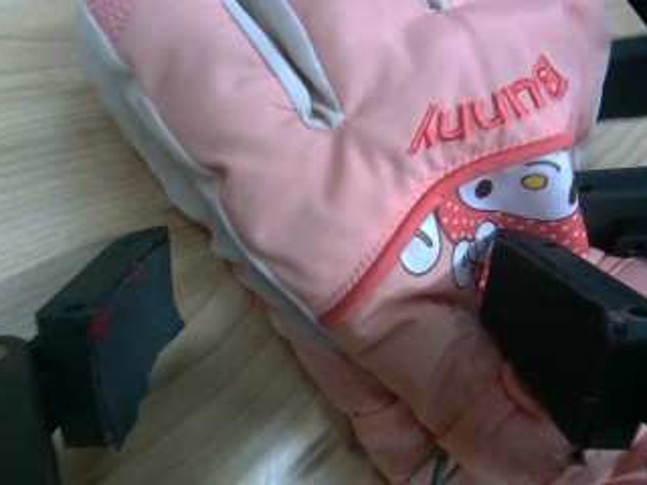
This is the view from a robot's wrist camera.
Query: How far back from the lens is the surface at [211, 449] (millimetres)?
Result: Roughly 99 millimetres
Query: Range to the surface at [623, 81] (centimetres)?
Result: Roughly 13.2 centimetres
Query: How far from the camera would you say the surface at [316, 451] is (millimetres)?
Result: Roughly 112 millimetres
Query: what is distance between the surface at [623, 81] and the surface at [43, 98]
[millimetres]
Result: Roughly 159 millimetres
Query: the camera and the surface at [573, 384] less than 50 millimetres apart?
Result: No
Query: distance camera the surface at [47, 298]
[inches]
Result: Roughly 3.6 inches
